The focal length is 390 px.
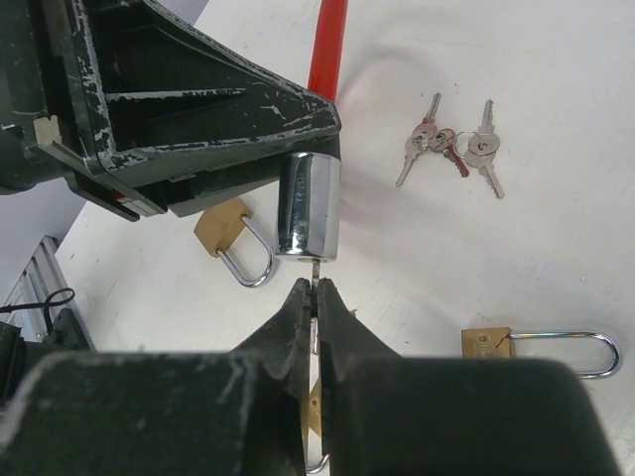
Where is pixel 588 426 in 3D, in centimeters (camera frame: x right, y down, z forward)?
(2.2, 1.5, 3.1)

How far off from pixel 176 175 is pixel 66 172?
0.112ft

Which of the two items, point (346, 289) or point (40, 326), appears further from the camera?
point (40, 326)

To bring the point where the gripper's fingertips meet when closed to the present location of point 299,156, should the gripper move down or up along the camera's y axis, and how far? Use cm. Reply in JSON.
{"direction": "up", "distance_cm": 5.0}

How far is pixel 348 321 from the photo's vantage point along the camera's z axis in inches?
3.90

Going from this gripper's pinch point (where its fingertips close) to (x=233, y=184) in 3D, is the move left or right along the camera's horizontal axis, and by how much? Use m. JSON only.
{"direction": "left", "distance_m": 0.035}

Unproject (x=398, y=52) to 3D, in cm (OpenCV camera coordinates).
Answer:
(7.0, -16.6, 33.7)

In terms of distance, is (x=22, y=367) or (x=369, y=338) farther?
(x=22, y=367)

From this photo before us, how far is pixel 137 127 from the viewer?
5.28 inches

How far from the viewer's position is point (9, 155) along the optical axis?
0.139 meters

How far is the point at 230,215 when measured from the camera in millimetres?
368

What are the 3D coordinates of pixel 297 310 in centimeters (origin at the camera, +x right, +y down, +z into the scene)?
(-0.6, 1.9, 10.6)

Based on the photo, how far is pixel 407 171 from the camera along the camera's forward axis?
0.954ft

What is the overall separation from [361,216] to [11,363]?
0.396m

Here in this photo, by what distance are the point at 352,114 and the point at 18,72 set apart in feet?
0.863

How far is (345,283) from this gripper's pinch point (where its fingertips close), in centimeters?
14.3

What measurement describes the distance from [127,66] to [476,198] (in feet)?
0.695

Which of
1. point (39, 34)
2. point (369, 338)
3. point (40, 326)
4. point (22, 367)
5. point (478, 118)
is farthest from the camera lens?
point (40, 326)

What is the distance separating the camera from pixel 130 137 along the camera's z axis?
13.2cm

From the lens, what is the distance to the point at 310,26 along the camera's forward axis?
424mm

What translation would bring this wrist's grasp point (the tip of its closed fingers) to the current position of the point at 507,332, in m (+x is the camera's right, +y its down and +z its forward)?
(0.104, 0.032, 0.060)

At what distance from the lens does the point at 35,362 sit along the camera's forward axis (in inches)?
16.22

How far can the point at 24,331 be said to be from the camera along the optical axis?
22.41 inches

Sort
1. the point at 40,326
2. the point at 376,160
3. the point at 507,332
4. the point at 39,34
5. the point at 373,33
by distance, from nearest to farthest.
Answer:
the point at 39,34 < the point at 507,332 < the point at 376,160 < the point at 373,33 < the point at 40,326

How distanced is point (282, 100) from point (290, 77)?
298 millimetres

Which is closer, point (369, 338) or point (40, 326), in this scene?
point (369, 338)

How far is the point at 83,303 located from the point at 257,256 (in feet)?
0.994
